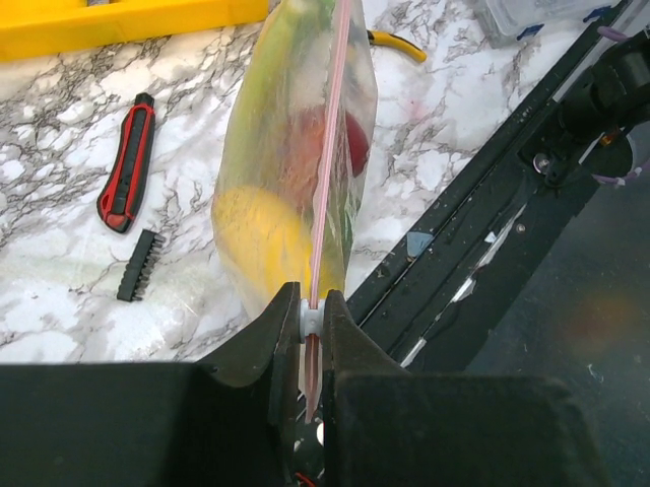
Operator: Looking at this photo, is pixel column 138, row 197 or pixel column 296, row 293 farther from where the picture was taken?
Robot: pixel column 138, row 197
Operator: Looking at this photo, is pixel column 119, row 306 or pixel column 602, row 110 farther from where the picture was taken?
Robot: pixel column 602, row 110
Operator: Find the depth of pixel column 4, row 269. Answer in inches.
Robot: 15.8 inches
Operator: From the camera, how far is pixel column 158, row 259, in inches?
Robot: 16.8 inches
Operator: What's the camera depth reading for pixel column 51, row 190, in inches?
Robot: 16.6 inches
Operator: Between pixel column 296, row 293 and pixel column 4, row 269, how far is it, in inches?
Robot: 16.4 inches
